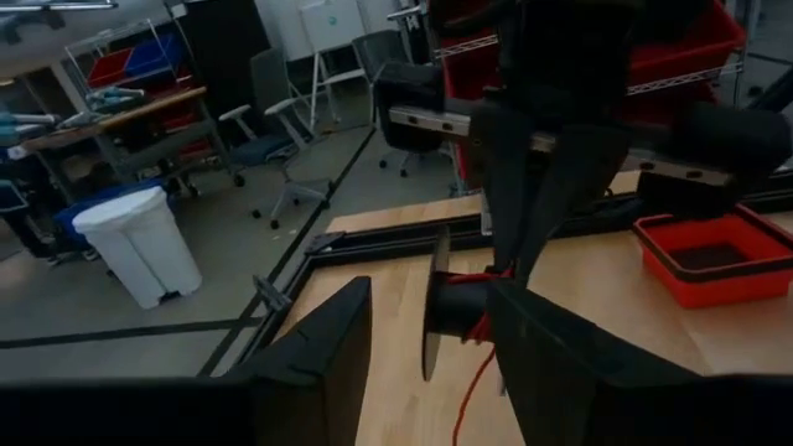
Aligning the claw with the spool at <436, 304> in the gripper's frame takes 1 centimeter to the right and 3 centimeters down.
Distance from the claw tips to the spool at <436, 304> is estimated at 6 centimeters.
